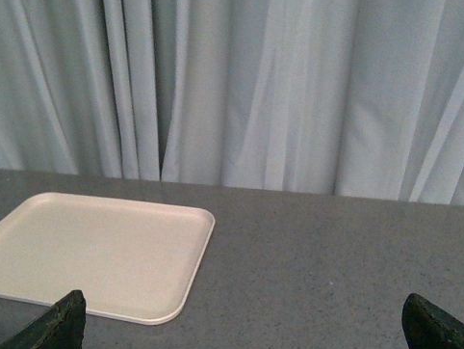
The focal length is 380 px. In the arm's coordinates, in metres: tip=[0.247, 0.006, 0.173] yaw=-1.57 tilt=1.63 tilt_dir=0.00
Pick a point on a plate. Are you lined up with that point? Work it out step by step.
Plate: at (88, 252)
Going straight down, the gripper lands: below the image
Error right in the image ≈ -0.181 m
Error up in the image ≈ 0.355 m
Image right, in the arm's axes = (cos(yaw), sin(yaw)) = (cos(-1.57), sin(-1.57)) = (0.001, -1.000)
Image up, in the arm's axes = (-sin(yaw), cos(yaw)) = (1.000, 0.001)
Move = error right × image right + error up × image up = -0.181 × (0.001, -1.000) + 0.355 × (1.000, 0.001) = (0.355, 0.181) m
New position = tip + move = (0.247, 0.006) + (0.355, 0.181) = (0.602, 0.187) m
Distance to move = √(0.355² + 0.181²) = 0.398 m
Lined up (within 0.02 m)? 0.398 ≥ 0.02, so no
